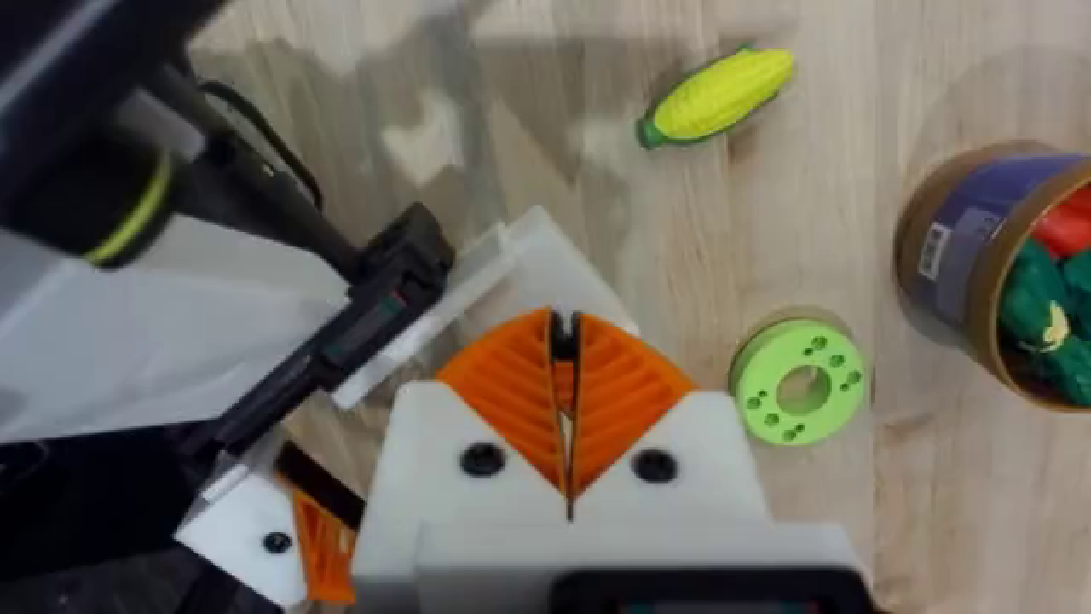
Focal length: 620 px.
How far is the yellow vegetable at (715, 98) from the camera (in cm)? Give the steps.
True size ≈ 3.6 cm
Opposite edges: (700, 68), (730, 128)
Size in pixels = sqrt((730 - 700)^2 + (128 - 68)^2) = 67 px
Depth = focal length * true size / size in pixels = 620 * 3.6 / 67 = 33.3 cm
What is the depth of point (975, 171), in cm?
35.7
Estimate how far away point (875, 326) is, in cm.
42.4
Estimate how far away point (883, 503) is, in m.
0.475
